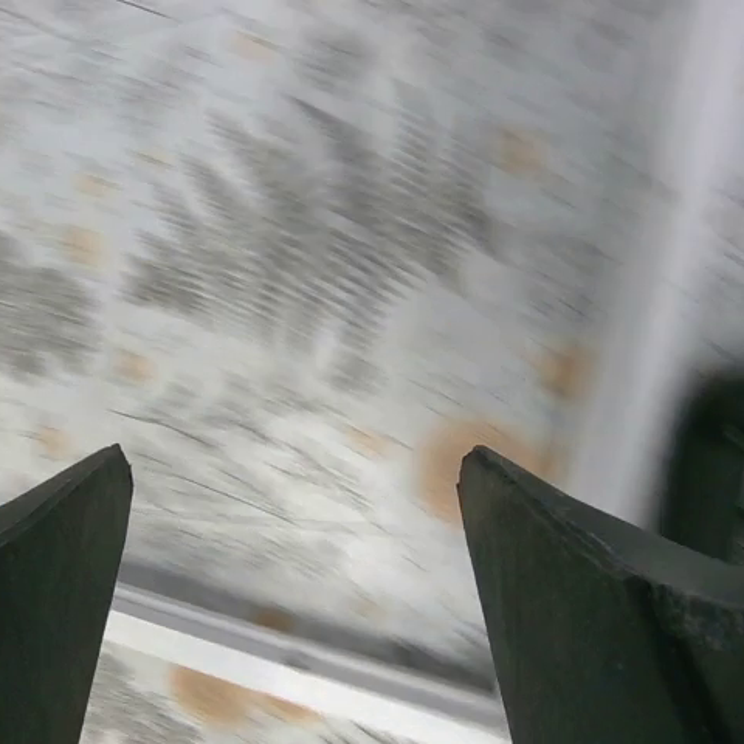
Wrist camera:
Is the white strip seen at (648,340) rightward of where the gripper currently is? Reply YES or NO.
YES
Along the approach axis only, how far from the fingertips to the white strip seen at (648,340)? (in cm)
Moving straight along its axis, the tool tip reaches the level of the white strip seen at (648,340) after 8.0 centimetres.
